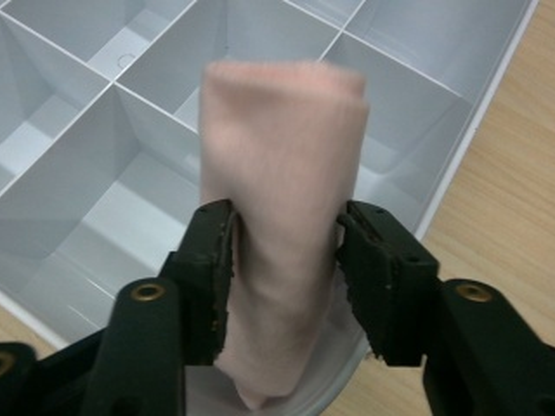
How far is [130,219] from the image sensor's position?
0.182 m

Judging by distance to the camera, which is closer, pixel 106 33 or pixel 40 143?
pixel 40 143

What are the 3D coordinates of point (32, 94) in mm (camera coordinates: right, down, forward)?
(-126, -58, 185)

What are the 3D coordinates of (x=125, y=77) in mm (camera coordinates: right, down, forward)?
(-62, -54, 151)

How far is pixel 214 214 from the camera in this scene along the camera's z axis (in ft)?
0.287

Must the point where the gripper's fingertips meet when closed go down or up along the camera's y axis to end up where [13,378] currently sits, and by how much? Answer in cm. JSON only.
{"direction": "down", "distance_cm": 1.7}

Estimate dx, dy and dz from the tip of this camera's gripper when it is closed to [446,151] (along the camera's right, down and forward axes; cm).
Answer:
(5.9, -2.7, 2.7)

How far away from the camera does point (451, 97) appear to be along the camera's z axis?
0.165 m

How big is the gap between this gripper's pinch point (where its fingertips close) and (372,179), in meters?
0.110

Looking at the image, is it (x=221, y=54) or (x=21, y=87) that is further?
(x=221, y=54)

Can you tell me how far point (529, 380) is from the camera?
5.0 centimetres

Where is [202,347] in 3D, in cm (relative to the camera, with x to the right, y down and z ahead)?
(-1.4, 2.6, 6.9)

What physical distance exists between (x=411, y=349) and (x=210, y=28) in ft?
0.580

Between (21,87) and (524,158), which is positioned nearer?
(21,87)

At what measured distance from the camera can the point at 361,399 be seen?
170mm

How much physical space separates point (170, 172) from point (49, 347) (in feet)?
0.320

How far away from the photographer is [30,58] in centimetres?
17.1

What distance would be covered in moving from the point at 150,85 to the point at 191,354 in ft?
0.452

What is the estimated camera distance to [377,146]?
0.694 ft

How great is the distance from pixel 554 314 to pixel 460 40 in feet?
0.494

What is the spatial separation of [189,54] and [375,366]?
0.174 metres

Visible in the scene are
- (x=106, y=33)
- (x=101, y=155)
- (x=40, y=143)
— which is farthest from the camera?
(x=106, y=33)

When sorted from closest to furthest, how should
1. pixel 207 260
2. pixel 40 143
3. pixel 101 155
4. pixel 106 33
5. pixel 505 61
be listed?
pixel 207 260 < pixel 505 61 < pixel 101 155 < pixel 40 143 < pixel 106 33

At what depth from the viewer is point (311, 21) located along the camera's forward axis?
175 millimetres

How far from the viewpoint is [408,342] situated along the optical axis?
0.073 m

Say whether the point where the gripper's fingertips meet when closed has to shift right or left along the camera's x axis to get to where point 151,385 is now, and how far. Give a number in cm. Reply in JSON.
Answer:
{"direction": "left", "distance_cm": 1.8}

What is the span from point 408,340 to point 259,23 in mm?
171
